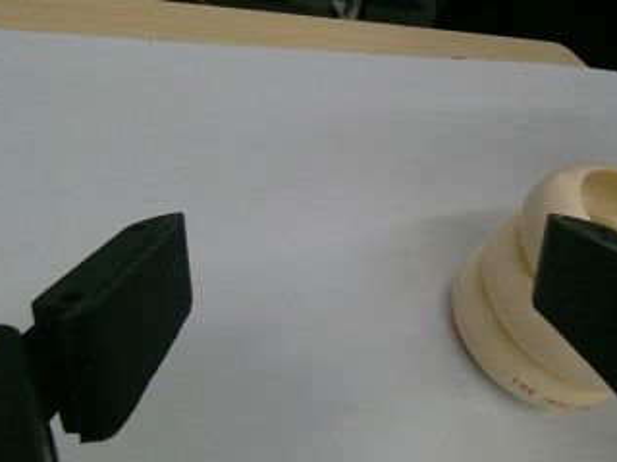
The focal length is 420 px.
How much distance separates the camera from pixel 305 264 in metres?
0.240

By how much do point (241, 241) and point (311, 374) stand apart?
0.083 m

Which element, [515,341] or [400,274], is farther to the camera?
[400,274]

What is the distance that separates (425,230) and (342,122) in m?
0.110

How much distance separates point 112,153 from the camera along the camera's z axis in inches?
10.06

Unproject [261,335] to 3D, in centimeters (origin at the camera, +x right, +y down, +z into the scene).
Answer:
(-2.3, 5.2, 21.0)

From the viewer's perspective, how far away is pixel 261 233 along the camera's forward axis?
246 millimetres

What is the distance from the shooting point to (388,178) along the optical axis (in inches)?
11.82

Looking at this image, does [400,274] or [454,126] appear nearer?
[400,274]

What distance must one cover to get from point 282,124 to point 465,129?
16.8 cm

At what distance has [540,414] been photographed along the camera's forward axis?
0.218 meters

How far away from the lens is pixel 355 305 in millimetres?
232

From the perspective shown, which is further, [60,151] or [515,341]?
[60,151]

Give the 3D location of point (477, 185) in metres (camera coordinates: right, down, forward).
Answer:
(0.133, -0.036, 0.320)

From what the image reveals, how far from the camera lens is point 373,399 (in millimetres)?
203

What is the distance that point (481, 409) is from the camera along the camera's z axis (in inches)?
8.37

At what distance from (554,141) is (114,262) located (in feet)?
1.399
